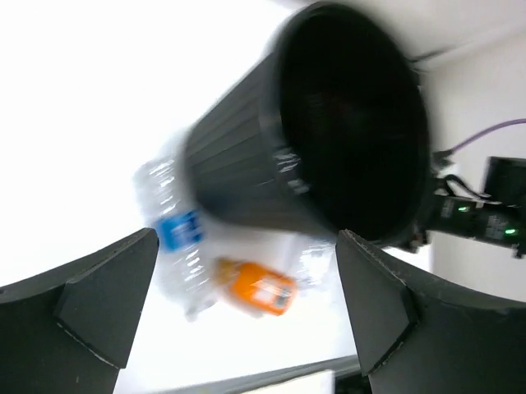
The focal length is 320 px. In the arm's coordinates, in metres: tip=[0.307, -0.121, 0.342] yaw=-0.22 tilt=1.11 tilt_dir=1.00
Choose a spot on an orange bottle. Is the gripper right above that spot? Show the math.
Orange bottle: pixel (259, 287)
Going straight down, the gripper lands at: (111, 237)
Gap right in the picture ~ 0.189 m
Gap up in the picture ~ -0.071 m
Picture right, in the arm's axes = (cos(yaw), sin(yaw)) = (cos(-0.22), sin(-0.22)) = (0.976, -0.218)
Picture up, in the arm's axes = (-sin(yaw), cos(yaw)) = (0.218, 0.976)
Move = gap right * picture right + gap up * picture up = 0.189 * (0.976, -0.218) + (-0.071) * (0.218, 0.976) = (0.169, -0.110) m
Target = tip + move = (0.307, -0.121) + (0.169, -0.110) = (0.476, -0.231) m
Distance to move = sqrt(0.169**2 + (-0.110)**2) = 0.202 m
Lined up (within 0.02 m)? 0.202 >= 0.02, so no
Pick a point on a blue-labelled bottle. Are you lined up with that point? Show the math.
Blue-labelled bottle: pixel (177, 234)
Going straight down, the gripper lands at: (111, 237)
Gap right in the picture ~ 0.067 m
Gap up in the picture ~ 0.005 m
Picture right, in the arm's axes = (cos(yaw), sin(yaw)) = (cos(-0.22), sin(-0.22)) = (0.976, -0.218)
Picture up, in the arm's axes = (-sin(yaw), cos(yaw)) = (0.218, 0.976)
Move = gap right * picture right + gap up * picture up = 0.067 * (0.976, -0.218) + 0.005 * (0.218, 0.976) = (0.066, -0.010) m
Target = tip + move = (0.307, -0.121) + (0.066, -0.010) = (0.373, -0.131) m
Distance to move = sqrt(0.066**2 + (-0.010)**2) = 0.067 m
Lined up (within 0.02 m)? 0.067 >= 0.02, so no
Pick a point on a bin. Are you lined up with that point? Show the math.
Bin: pixel (238, 164)
Going straight down, the gripper lands at: (111, 237)
Gap right in the picture ~ 0.076 m
Gap up in the picture ~ 0.070 m
Picture right, in the arm's axes = (cos(yaw), sin(yaw)) = (cos(-0.22), sin(-0.22)) = (0.976, -0.218)
Picture up, in the arm's axes = (-sin(yaw), cos(yaw)) = (0.218, 0.976)
Move = gap right * picture right + gap up * picture up = 0.076 * (0.976, -0.218) + 0.070 * (0.218, 0.976) = (0.089, 0.052) m
Target = tip + move = (0.307, -0.121) + (0.089, 0.052) = (0.396, -0.069) m
Distance to move = sqrt(0.089**2 + 0.052**2) = 0.103 m
Lined up (within 0.02 m)? 0.103 >= 0.02, so no
